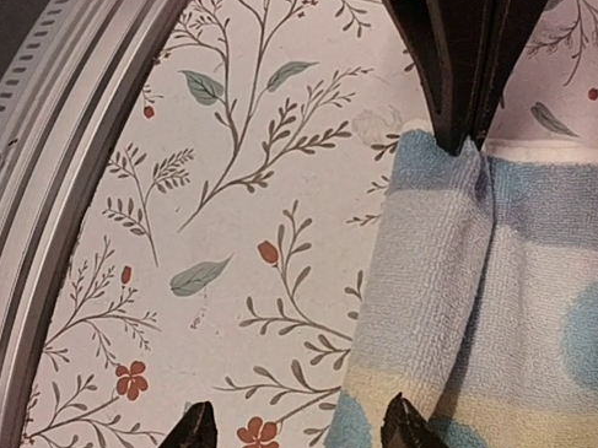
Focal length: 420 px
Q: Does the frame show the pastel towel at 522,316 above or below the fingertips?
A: above
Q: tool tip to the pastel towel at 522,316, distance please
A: around 88 mm
